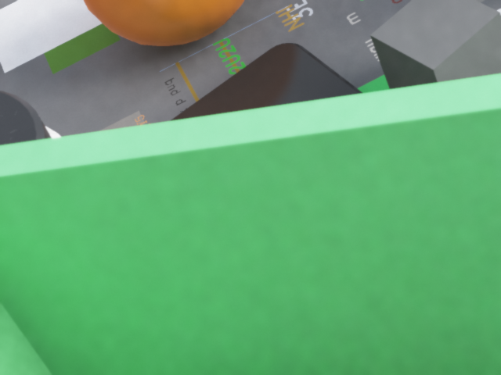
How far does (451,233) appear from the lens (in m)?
0.371

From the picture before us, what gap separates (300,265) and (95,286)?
5.7 cm

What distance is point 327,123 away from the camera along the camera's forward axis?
35.1 cm

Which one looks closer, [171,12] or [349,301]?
[349,301]

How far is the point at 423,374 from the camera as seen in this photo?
0.418 m

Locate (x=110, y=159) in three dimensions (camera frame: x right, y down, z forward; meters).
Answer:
(-0.034, -0.007, 0.367)

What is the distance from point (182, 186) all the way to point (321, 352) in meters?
0.074

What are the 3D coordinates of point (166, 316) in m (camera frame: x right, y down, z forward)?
(-0.023, 0.035, 0.412)

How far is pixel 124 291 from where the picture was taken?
0.405m

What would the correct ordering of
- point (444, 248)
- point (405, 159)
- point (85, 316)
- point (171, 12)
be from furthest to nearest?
point (171, 12)
point (85, 316)
point (444, 248)
point (405, 159)

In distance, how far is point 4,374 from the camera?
1.357 ft

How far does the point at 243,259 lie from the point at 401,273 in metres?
0.040

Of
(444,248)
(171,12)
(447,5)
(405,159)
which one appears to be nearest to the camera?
(405,159)

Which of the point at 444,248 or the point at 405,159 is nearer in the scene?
the point at 405,159

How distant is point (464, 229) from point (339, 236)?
1.22 inches

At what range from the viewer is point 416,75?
0.566 metres

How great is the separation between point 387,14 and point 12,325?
26.8 centimetres

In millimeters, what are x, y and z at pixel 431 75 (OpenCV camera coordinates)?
(66, -41, 555)

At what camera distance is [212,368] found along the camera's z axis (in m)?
0.428

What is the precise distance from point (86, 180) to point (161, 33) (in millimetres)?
265

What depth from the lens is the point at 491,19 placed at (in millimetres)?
558

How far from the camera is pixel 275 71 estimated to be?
61.8 cm
